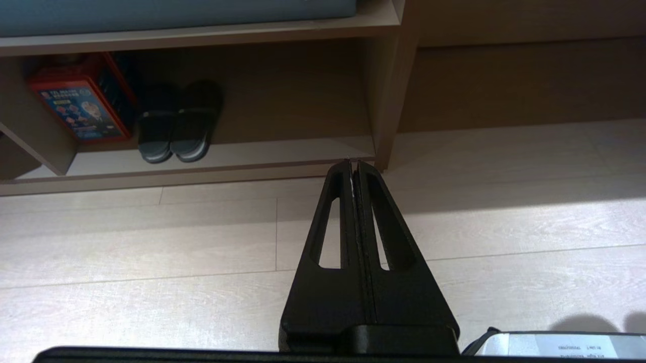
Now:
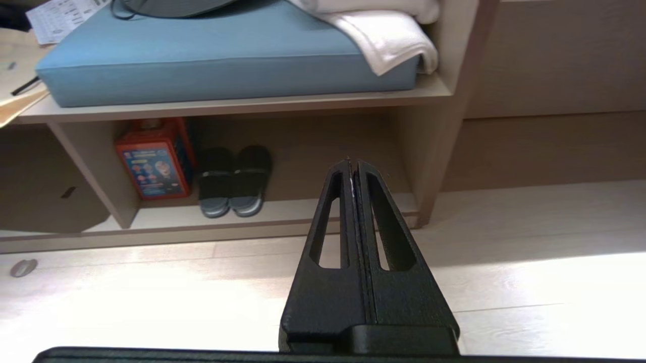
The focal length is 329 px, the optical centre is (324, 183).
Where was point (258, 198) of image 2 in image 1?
[202, 142]
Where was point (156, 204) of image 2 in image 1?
[95, 148]
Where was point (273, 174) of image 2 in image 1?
[222, 113]
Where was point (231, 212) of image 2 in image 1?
[174, 156]
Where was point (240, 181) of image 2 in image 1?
[183, 122]
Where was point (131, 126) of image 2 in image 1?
[46, 60]
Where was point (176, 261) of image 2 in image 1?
[121, 208]
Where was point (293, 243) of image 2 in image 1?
[243, 188]
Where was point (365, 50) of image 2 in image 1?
out of view
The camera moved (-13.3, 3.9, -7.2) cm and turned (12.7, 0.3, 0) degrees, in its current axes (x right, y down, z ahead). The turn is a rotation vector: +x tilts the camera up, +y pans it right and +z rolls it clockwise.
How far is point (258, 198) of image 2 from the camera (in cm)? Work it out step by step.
Same point in image 1: (202, 142)
Lens distortion: small
Without the rotation = (202, 142) rotated by (-12.7, -0.3, 0) degrees = (200, 215)
Disparity in x = 200 - 258 = -58 px
Pixels from centre = 200 - 324 = -124 px
Depth = (focal length * move right - pixels from centre * move ahead) / disparity = (329 * (-13.3) - (-124) * (-7.2)) / (-58) = (-4375.7 - 892.8) / (-58) = -5268.5 / (-58) = 90.8 cm
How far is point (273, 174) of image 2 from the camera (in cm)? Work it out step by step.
Same point in image 1: (222, 113)
Lens distortion: small
Without the rotation = (222, 113) rotated by (-12.7, -0.3, 0) degrees = (222, 187)
Disparity in x = 222 - 273 = -51 px
Pixels from centre = 222 - 324 = -102 px
Depth = (focal length * move right - pixels from centre * move ahead) / disparity = (329 * (-13.3) - (-102) * (-7.2)) / (-51) = (-4375.7 - 734.4) / (-51) = -5110.1 / (-51) = 100.2 cm
